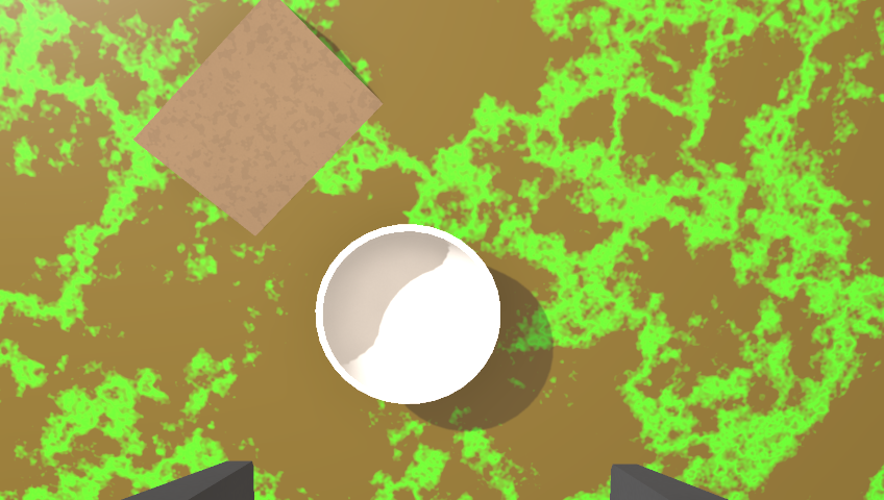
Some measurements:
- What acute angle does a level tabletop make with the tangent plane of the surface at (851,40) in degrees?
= 0
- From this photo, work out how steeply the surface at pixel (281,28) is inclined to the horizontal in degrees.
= 17
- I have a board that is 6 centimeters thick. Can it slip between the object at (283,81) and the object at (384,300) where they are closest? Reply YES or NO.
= NO
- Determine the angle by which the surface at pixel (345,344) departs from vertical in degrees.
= 35
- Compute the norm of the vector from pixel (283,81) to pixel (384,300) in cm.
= 11
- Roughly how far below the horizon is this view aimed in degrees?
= 81
